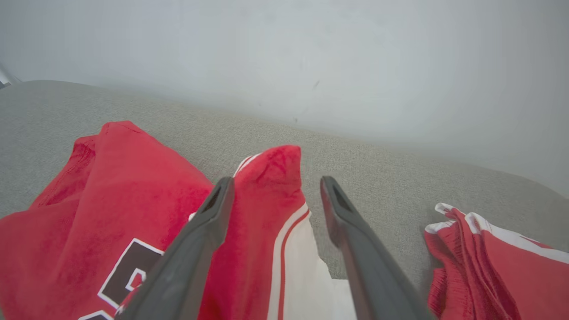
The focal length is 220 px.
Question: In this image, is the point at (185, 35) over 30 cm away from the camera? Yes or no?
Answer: yes

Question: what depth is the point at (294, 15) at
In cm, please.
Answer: 34.2 cm

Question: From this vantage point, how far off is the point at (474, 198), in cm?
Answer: 26.7 cm

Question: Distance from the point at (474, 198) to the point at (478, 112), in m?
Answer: 0.192 m

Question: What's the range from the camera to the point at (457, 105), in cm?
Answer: 36.8 cm

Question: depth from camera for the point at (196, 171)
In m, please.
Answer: 0.202 m

